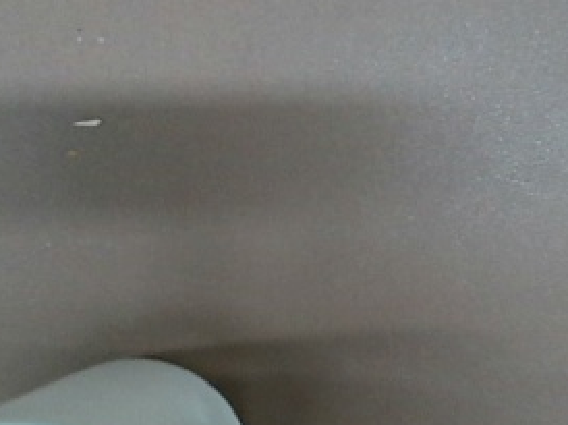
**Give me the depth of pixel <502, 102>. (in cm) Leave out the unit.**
19.1

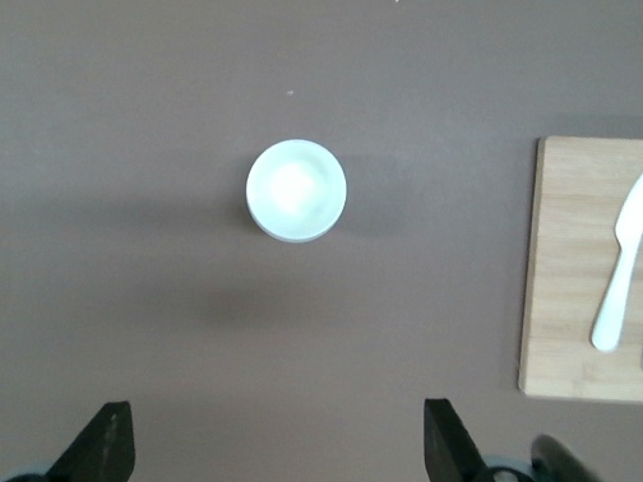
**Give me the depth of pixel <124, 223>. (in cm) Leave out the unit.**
46.1

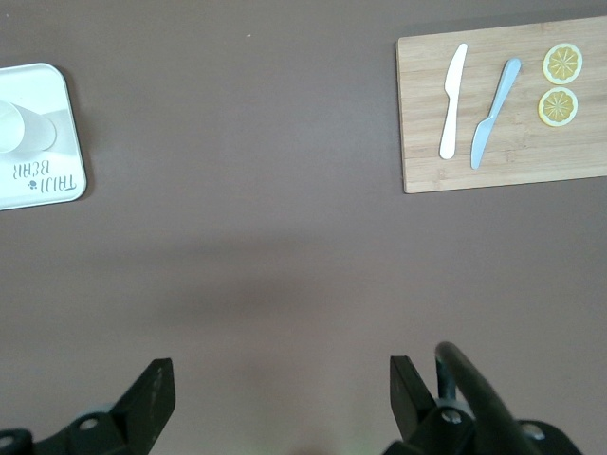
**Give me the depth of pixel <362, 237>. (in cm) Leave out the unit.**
61.2

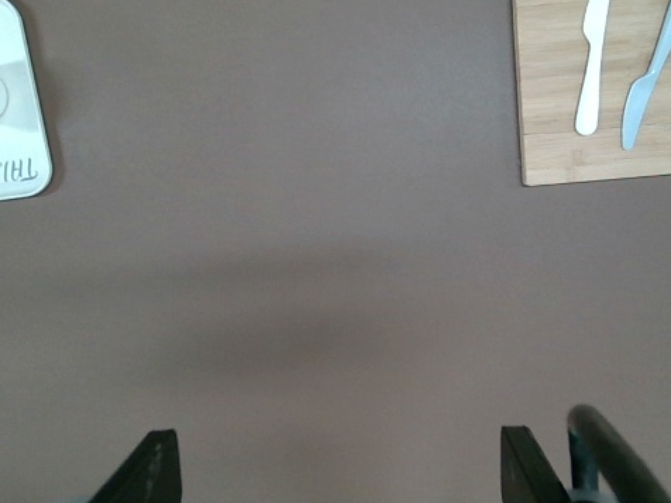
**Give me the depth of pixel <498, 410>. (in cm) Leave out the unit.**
63.1

